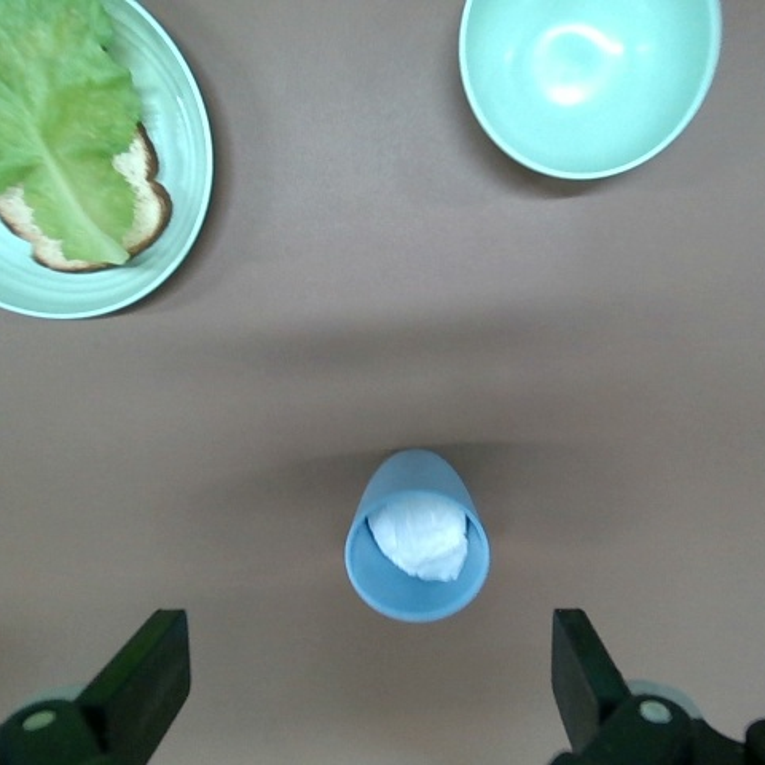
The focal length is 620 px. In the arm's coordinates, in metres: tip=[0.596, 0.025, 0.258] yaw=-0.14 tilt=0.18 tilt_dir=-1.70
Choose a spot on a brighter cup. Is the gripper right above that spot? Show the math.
Brighter cup: at (415, 474)
Going straight down, the gripper lands at: (394, 377)
Error right in the picture ≈ 0.012 m
Error up in the picture ≈ -0.045 m
Picture right, in the arm's axes = (cos(yaw), sin(yaw)) = (cos(-0.14), sin(-0.14)) = (0.990, -0.140)
Picture up, in the arm's axes = (-sin(yaw), cos(yaw)) = (0.140, 0.990)
Move = error right * picture right + error up * picture up = 0.012 * (0.990, -0.140) + (-0.045) * (0.140, 0.990) = (0.006, -0.046) m
Goal = tip + move = (0.596, 0.025) + (0.006, -0.046) = (0.602, -0.021) m
Distance to move = sqrt(0.006^2 + (-0.046)^2) = 0.046 m
Lined up (within 0.02 m)? 0.046 >= 0.02, so no
